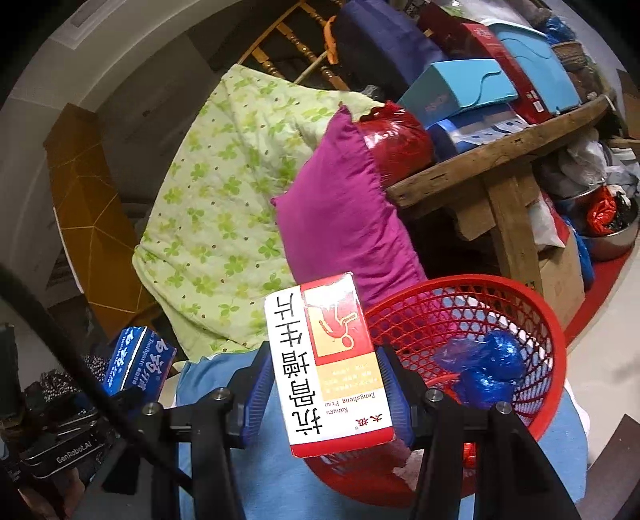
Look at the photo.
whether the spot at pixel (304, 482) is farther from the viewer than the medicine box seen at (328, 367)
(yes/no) Yes
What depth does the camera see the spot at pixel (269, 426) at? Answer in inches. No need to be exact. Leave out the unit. 16
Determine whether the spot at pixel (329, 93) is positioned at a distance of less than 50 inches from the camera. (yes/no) Yes
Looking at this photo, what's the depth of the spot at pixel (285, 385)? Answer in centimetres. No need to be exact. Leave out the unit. 9
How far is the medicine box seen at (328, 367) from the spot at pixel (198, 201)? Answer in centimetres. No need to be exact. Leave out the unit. 128
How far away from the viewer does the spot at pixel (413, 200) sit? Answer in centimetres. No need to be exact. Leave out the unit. 34
